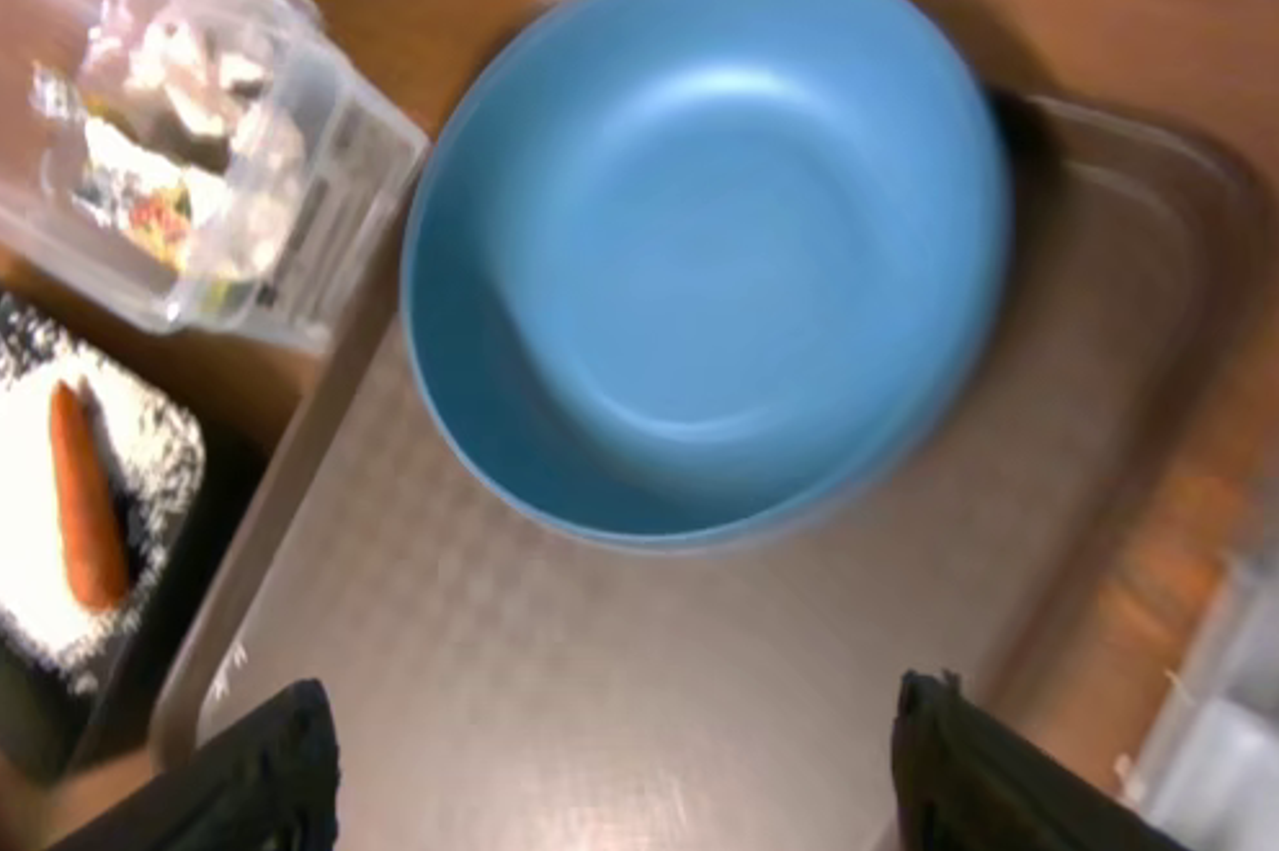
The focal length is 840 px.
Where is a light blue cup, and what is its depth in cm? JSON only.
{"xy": [702, 243], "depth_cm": 31.7}
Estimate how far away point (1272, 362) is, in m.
0.24
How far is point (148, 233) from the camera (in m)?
0.42
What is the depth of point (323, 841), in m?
0.09
